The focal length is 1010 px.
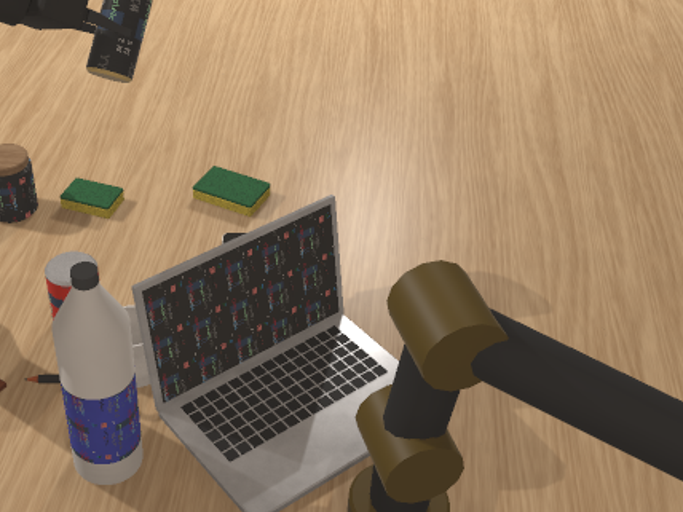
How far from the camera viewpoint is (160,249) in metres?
1.574

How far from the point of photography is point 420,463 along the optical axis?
1082 mm

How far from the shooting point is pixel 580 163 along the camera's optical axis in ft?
5.981

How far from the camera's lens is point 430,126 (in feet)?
6.210

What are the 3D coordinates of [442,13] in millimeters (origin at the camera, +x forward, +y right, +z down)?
(2254, 219, -532)

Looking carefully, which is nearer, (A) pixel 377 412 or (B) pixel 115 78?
(A) pixel 377 412

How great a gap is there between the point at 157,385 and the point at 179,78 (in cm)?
88.3

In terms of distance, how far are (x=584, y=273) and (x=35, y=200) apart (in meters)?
0.875

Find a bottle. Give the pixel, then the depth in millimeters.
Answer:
[98, 380], 1102 millimeters

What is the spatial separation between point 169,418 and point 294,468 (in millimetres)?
176

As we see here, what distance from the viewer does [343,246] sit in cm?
160.8

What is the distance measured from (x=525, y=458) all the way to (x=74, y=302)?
1.978 ft

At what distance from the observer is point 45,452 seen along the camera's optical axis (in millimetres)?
1249

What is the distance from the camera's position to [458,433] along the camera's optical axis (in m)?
1.329

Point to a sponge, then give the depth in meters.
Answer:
[91, 198], 1.625 meters

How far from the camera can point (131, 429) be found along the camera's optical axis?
1187mm

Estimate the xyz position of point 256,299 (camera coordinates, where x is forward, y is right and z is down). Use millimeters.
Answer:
(1341, -113, 58)
